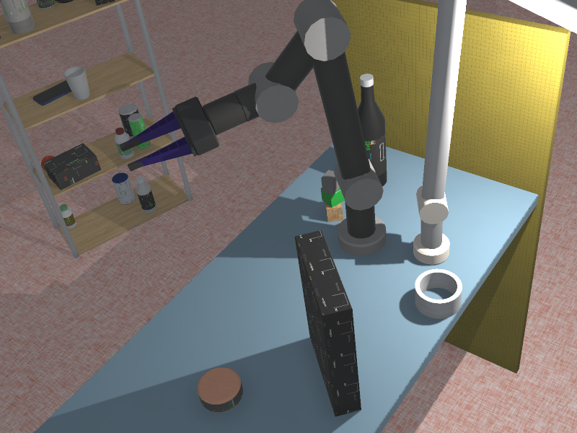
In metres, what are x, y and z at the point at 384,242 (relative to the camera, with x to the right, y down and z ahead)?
(0.220, 0.060, 1.672)

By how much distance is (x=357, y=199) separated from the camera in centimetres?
155.5

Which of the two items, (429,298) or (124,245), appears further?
(124,245)

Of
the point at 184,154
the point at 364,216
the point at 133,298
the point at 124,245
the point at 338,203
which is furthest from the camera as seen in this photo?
the point at 124,245

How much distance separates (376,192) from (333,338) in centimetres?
44.0

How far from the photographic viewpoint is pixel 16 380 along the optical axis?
2406mm

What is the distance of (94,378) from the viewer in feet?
4.887

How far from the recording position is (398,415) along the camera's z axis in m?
2.145

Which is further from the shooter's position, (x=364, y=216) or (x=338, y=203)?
(x=338, y=203)

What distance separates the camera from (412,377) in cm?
140.3

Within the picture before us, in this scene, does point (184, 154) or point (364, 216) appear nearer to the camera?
point (184, 154)

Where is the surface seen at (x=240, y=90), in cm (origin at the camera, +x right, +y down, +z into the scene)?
(-9.4, -24.6, 142.9)

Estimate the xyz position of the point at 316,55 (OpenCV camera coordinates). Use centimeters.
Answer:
(5.0, -29.0, 131.4)

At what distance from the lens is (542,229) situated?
8.662 ft

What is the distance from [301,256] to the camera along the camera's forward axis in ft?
4.178

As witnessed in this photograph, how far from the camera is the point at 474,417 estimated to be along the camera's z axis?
211.0 centimetres

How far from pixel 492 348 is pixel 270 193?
114.8 cm

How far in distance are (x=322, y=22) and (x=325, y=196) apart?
542 millimetres

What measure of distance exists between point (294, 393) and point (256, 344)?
0.148m

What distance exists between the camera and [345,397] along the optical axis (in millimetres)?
1326

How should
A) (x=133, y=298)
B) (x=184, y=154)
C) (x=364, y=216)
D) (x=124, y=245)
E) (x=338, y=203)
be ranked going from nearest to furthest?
(x=184, y=154) → (x=364, y=216) → (x=338, y=203) → (x=133, y=298) → (x=124, y=245)

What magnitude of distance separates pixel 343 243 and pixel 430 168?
29.9 cm

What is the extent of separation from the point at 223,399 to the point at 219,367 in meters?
0.075
